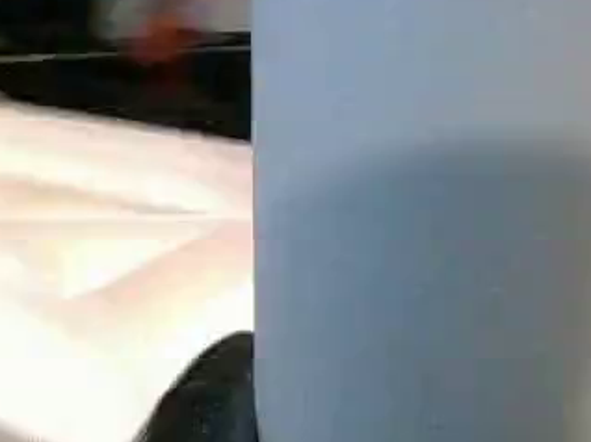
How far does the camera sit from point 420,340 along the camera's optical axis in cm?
5.5

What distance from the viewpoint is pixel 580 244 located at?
0.053 meters

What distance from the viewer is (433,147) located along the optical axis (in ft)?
0.165

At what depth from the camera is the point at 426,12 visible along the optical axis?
0.159ft

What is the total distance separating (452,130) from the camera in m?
0.050

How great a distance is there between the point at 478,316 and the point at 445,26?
21 mm

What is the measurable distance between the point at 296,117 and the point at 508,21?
17 mm

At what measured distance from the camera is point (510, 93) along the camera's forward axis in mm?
48

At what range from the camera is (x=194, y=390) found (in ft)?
0.234

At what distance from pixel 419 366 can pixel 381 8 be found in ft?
0.086

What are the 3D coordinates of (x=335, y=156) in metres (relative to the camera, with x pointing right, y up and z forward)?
(0.003, 0.005, 0.054)

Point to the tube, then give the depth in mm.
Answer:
(476, 225), 51 mm

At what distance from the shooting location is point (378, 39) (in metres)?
0.050

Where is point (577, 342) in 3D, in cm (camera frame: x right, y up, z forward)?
(2.2, -1.0, 5.6)
